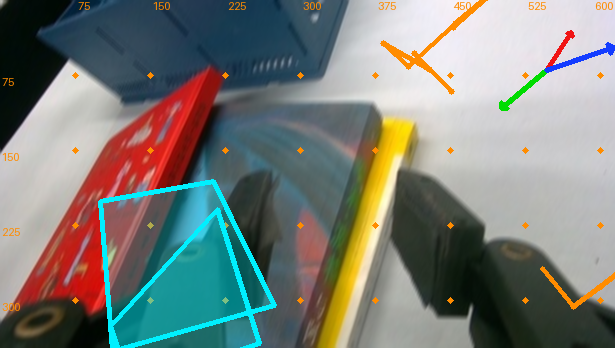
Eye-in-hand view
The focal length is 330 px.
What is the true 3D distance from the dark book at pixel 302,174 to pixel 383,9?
about 16.1 cm
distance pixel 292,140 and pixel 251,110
about 4.2 cm
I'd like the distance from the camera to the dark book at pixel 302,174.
about 15.5 cm
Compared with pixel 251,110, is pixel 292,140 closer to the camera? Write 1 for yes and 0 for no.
1
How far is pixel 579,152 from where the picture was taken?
about 13.9 cm
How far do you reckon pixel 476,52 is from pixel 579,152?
about 8.0 cm
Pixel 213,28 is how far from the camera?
about 22.3 cm
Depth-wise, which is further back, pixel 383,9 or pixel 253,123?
pixel 383,9
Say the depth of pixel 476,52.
about 18.8 cm
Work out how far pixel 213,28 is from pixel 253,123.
about 8.6 cm
